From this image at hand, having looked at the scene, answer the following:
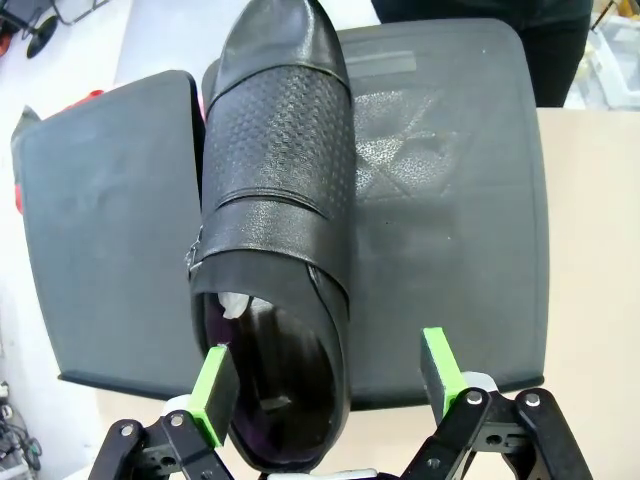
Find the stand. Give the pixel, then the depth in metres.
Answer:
[450,200], 0.209 metres

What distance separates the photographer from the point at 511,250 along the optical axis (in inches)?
8.17

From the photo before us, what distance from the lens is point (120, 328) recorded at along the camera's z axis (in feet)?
0.875

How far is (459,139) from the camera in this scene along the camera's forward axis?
201 millimetres

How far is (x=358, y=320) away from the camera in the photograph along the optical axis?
23.2 cm

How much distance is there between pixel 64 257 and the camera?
0.265 m

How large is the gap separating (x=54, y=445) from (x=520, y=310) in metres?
2.371

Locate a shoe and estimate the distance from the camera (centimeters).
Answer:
[281, 180], 14.7 centimeters

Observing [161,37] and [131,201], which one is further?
[161,37]

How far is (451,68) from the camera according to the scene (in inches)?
7.63

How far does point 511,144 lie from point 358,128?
0.313 feet

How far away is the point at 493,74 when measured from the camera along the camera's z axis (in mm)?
189

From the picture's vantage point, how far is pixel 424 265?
219 mm

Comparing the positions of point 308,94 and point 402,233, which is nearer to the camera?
point 308,94

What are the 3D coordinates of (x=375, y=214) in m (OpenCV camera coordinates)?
(0.032, -0.019, 0.219)

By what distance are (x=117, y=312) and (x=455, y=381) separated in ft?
0.878

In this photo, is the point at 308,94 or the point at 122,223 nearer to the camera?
the point at 308,94

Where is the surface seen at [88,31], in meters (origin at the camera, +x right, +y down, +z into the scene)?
(-1.413, -1.298, 1.582)

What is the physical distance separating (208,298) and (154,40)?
182.6 cm
